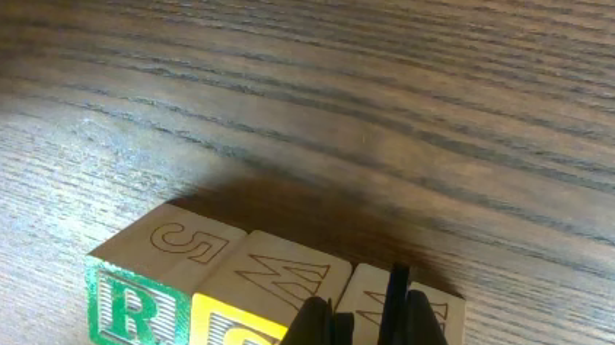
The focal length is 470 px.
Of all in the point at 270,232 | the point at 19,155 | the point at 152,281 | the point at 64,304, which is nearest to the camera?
the point at 152,281

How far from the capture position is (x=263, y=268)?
12.1 cm

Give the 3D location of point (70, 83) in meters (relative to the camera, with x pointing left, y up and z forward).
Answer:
(0.069, 0.026, 0.142)

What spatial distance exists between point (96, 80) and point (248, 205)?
0.186 feet

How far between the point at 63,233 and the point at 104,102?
0.055 metres

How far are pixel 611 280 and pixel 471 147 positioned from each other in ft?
0.147

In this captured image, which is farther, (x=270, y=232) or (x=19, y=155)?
(x=19, y=155)

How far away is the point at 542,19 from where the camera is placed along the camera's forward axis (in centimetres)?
9.2

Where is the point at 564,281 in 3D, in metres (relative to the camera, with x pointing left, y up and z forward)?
(-0.062, -0.026, 0.110)

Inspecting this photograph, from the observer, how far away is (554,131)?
3.89 inches

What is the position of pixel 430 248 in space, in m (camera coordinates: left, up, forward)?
(-0.031, -0.019, 0.120)

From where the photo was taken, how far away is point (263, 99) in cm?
12.1

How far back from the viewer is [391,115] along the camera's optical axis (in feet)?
0.362

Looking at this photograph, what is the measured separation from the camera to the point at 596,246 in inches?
4.12

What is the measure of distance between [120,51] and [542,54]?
0.351ft

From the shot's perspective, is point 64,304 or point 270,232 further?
point 64,304

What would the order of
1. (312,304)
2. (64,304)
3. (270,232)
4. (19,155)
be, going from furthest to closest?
1. (64,304)
2. (19,155)
3. (270,232)
4. (312,304)

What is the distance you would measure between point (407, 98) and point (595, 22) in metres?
0.041

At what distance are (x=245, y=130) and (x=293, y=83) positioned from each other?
20mm

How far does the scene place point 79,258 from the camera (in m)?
0.169

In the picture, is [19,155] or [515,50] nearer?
[515,50]

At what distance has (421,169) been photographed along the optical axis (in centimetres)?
11.3

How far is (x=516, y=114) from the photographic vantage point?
0.329 ft
